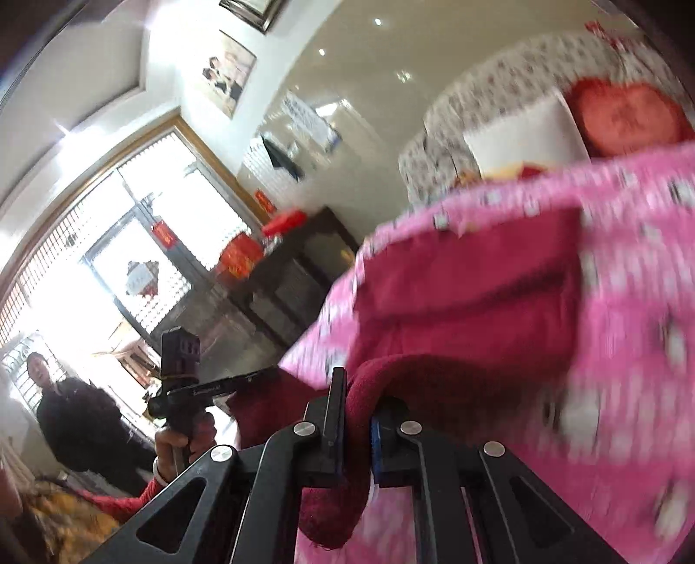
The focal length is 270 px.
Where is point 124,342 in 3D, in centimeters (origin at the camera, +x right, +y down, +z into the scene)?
(-228.4, 34.7, 199.8)

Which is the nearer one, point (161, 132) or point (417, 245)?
point (417, 245)

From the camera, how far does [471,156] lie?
2.547ft

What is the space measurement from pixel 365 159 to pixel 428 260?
1368mm

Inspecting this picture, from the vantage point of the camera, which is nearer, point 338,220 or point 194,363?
point 194,363

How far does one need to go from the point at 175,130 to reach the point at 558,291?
135.96 inches

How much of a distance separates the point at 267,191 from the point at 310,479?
2.623m

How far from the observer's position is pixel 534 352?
0.189 metres

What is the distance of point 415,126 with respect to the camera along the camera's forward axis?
3.635 feet

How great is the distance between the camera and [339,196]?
1.841m

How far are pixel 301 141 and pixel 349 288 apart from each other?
154.3cm

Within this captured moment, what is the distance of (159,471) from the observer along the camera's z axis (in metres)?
0.236

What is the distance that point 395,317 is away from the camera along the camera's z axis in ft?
1.346

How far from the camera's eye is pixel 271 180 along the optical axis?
2143mm

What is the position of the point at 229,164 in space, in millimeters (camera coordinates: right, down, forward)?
(-1250, -1489, 2292)

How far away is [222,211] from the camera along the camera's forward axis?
2378 millimetres

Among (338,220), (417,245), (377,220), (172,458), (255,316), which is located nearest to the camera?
(172,458)
